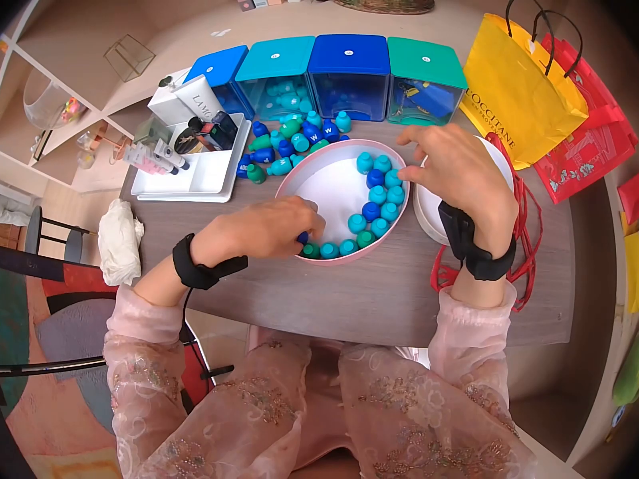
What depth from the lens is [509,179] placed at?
0.312m

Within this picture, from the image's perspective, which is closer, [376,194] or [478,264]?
[478,264]

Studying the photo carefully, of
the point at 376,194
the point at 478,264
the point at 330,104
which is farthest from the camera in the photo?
the point at 330,104

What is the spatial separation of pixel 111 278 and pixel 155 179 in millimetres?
234

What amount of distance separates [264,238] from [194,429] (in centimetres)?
19.9

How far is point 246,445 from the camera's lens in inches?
6.08

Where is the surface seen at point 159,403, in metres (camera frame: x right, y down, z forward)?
(-0.157, 0.161, 0.162)

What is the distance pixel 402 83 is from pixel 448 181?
29.2cm

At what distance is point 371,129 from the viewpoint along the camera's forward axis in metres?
0.403

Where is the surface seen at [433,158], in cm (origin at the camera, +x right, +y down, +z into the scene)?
(9.6, -6.9, 18.5)

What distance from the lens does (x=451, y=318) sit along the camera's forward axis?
236mm

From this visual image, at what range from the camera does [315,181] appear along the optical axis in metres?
0.388

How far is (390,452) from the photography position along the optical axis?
0.164 meters

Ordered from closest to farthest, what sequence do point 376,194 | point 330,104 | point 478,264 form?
point 478,264
point 376,194
point 330,104

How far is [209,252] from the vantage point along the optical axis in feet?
0.723

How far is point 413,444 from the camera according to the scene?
0.527 ft

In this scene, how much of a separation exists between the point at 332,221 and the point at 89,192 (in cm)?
199.6

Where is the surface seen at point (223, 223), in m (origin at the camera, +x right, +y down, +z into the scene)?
(-0.092, -0.015, 0.223)

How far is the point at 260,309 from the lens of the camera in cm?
36.2

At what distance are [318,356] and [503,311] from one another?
352mm

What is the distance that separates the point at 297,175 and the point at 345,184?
0.245 feet

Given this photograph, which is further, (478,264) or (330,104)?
(330,104)
